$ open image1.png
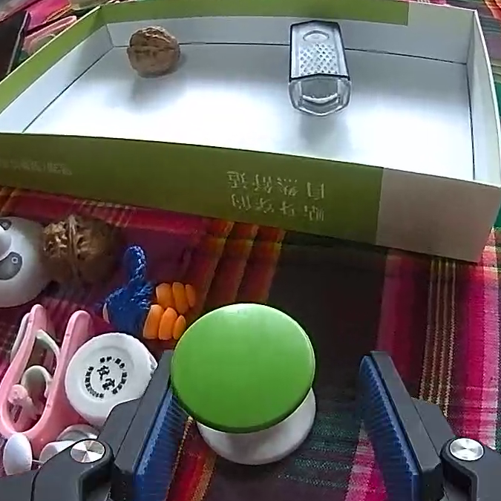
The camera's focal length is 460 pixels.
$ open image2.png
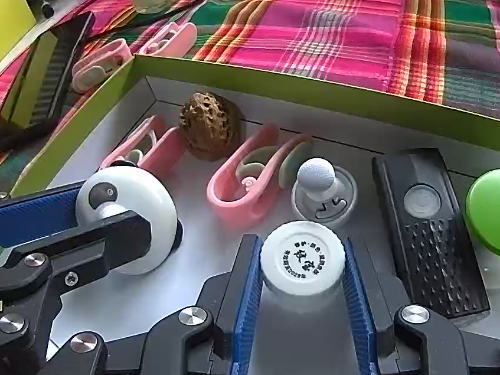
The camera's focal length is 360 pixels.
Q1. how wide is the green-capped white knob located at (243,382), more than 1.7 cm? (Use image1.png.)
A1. Yes

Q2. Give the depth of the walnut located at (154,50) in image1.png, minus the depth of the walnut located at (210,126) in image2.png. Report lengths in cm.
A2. 8.2 cm

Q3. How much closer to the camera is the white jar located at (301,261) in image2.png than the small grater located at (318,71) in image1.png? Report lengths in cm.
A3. 8.1 cm

